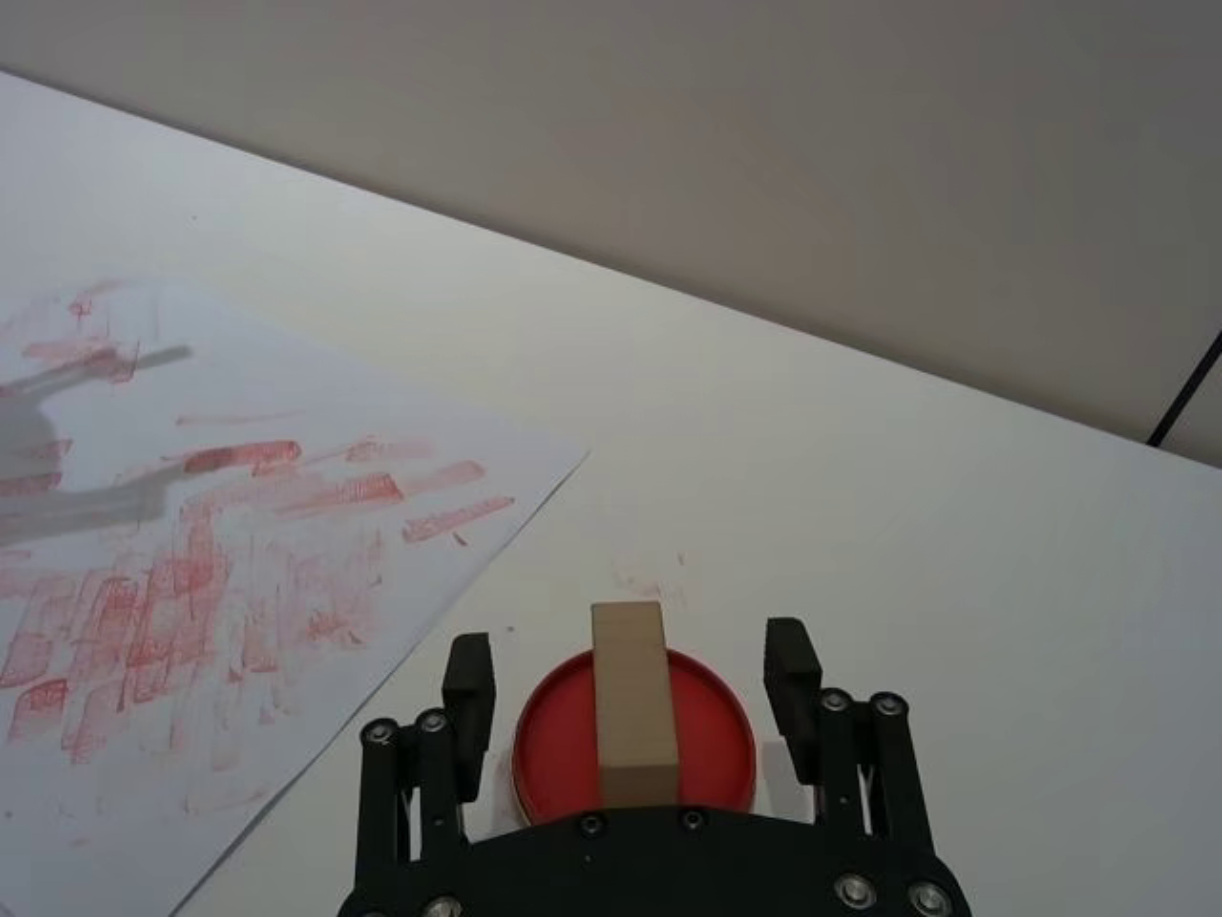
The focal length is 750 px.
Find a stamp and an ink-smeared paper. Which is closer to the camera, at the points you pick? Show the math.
Stamp: at (631, 700), depth ≈ 15.3 cm
Ink-smeared paper: at (191, 574), depth ≈ 24.2 cm
Compare the depths: 15.3 < 24.2
Closer: stamp
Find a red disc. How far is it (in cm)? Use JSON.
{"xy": [554, 736], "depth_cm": 19.7}
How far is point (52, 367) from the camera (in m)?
0.32
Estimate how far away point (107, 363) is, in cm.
32.3
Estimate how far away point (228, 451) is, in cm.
28.5
